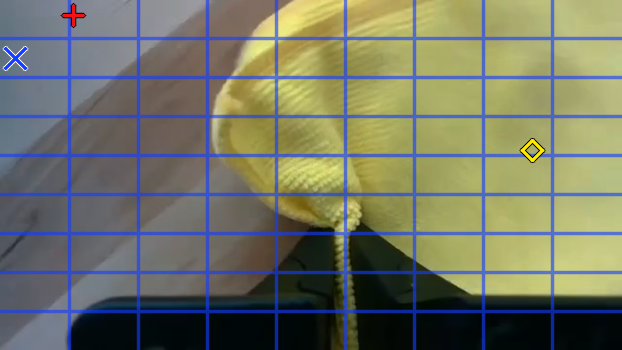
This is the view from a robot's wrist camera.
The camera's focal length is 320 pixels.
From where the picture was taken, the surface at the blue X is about 9.5 cm away.
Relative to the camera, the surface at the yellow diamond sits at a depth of 11.3 cm.
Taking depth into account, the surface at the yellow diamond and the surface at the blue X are 17.3 cm apart.
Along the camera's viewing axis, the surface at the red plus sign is 9.7 cm out.
